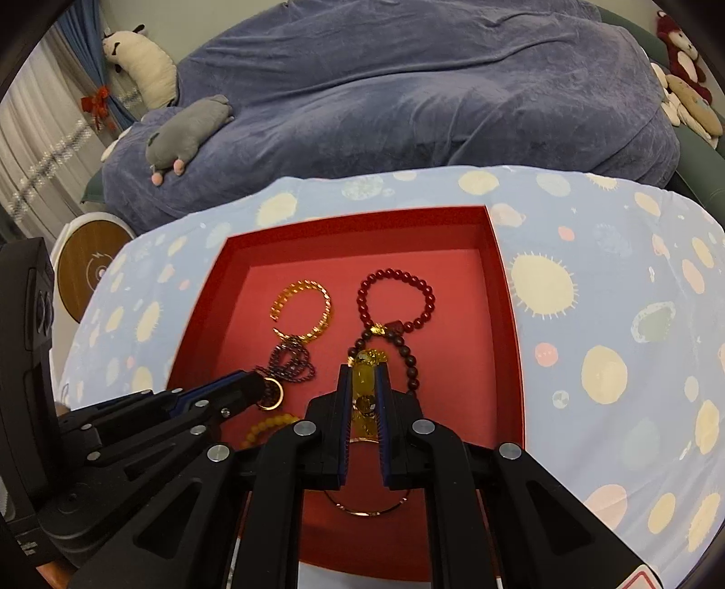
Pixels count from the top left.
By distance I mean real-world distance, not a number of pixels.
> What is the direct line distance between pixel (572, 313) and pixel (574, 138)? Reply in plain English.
A string stretched from pixel (572, 313) to pixel (574, 138) would measure 0.697 m.
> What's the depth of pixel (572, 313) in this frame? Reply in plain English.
Pixel (572, 313) appears at a camera distance of 0.179 m.
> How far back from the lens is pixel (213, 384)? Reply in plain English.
Along the camera's viewing axis, pixel (213, 384) is 0.137 m out.
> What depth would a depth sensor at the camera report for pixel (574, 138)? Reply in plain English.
Pixel (574, 138) sits 0.503 m from the camera.
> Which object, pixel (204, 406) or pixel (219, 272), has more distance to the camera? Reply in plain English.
For pixel (204, 406) versus pixel (219, 272), the deeper object is pixel (219, 272).
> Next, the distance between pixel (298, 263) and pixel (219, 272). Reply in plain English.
The 3D distance between pixel (298, 263) and pixel (219, 272) comes to 0.080 m.
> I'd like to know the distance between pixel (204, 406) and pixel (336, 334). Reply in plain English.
The actual distance between pixel (204, 406) and pixel (336, 334) is close to 0.130 m.
